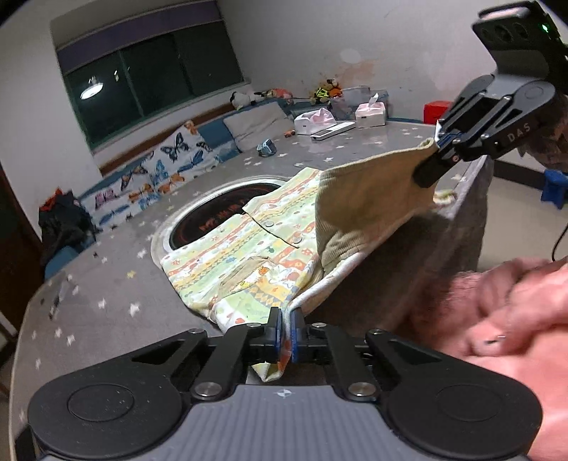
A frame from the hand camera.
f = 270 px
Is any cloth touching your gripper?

Yes, it is.

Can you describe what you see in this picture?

Two black robot grippers are at a grey table with a star pattern, handling a pale patterned cloth, with cushioned seating behind and a fluffy pink fabric at the right.

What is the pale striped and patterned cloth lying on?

It is lying on the grey table covering with the star pattern.

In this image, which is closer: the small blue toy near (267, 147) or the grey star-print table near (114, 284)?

grey star-print table

